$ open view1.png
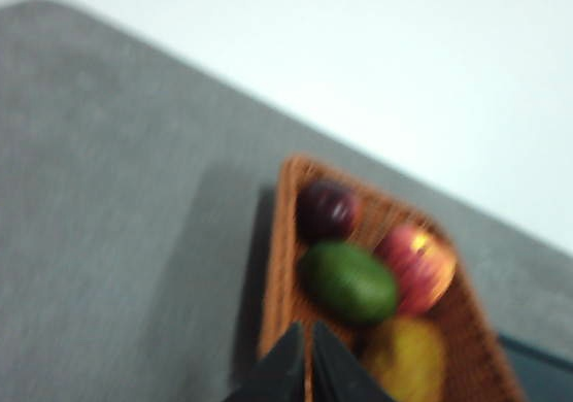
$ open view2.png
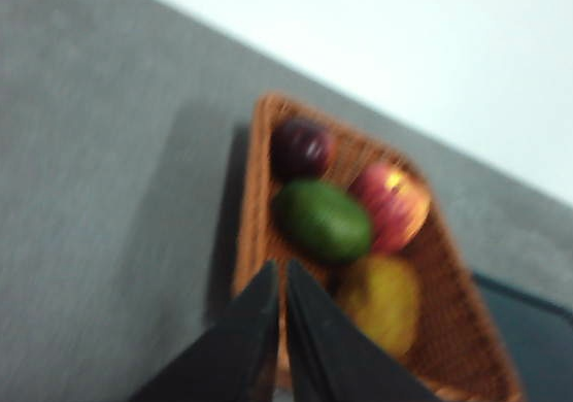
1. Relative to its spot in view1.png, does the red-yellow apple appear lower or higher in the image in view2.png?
Higher
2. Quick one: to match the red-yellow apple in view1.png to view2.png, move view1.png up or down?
Up
